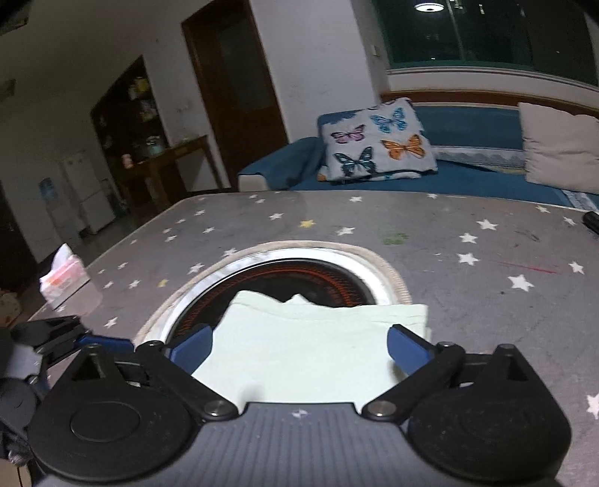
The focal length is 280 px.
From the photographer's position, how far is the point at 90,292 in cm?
45.3

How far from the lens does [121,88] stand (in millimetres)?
2771

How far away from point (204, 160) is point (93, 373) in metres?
3.121

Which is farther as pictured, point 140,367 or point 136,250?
point 136,250

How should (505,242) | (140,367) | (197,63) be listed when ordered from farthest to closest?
1. (197,63)
2. (505,242)
3. (140,367)

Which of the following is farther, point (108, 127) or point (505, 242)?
point (108, 127)

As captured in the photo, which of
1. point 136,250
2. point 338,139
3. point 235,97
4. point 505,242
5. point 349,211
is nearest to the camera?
point 505,242

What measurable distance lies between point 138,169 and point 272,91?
4.752ft

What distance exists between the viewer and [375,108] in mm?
1490

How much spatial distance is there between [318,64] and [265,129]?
855 millimetres

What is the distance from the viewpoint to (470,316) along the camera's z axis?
0.218 metres

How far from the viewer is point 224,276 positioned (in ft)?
1.267

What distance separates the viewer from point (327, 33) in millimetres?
1480

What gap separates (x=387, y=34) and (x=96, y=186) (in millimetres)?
4590

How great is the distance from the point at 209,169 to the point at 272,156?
1527mm

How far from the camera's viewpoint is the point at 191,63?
210.2 centimetres

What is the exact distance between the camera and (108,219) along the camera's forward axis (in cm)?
386.7

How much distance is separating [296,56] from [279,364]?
86.42 inches

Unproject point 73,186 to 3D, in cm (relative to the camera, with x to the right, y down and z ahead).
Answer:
(-357.5, -115.6, 323.7)

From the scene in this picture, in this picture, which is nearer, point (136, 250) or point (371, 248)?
point (371, 248)

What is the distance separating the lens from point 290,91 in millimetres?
1915

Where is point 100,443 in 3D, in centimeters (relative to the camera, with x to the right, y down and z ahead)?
(-3.8, 3.5, 3.4)

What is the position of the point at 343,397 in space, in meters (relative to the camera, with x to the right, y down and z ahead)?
(0.028, 0.088, 0.161)
